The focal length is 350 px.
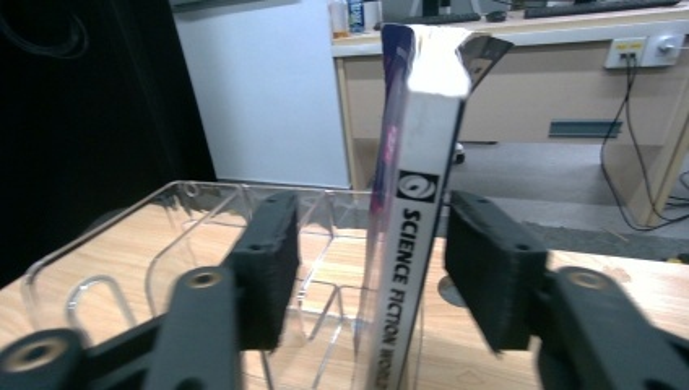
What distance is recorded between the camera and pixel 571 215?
1442 millimetres

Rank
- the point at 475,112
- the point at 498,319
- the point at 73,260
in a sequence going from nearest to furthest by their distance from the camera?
the point at 498,319 < the point at 73,260 < the point at 475,112

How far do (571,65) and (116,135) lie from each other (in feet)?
5.826

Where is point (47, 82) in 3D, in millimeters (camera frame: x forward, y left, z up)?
(1268, 1069, 407)

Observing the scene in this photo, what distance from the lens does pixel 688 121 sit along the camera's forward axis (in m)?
1.093

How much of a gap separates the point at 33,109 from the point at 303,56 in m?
1.005

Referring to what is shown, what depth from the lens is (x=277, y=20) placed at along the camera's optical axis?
1.436 metres

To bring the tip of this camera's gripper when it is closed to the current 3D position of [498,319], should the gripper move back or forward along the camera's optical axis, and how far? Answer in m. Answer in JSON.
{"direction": "back", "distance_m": 0.036}

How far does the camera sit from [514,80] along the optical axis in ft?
4.073

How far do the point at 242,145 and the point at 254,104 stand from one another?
249 mm

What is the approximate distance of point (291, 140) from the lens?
170.9 centimetres

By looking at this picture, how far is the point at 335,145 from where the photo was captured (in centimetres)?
163.6

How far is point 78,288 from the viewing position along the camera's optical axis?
10.33 inches

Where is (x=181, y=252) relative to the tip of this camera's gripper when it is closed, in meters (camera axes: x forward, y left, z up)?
(0.184, 0.146, -0.042)

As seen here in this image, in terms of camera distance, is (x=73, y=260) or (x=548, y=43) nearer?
(x=73, y=260)

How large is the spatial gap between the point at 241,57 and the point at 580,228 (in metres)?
1.582

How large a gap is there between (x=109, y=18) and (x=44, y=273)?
142.6cm

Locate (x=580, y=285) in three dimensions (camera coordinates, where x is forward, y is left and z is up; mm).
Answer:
(65, -44, -17)

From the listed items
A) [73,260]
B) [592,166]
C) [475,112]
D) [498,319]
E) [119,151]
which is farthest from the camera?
[592,166]

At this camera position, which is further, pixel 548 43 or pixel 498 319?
pixel 548 43

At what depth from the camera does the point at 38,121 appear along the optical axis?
4.193 feet

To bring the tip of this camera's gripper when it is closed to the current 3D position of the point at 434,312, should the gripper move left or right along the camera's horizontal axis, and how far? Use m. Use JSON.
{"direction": "right", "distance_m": 0.080}

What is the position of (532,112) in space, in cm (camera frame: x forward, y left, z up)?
(127.2, -68.2, 29.6)

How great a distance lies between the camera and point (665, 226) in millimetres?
1308

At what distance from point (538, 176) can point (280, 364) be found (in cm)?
175.9

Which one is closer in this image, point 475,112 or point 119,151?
point 475,112

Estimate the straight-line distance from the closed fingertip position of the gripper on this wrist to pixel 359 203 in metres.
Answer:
0.182
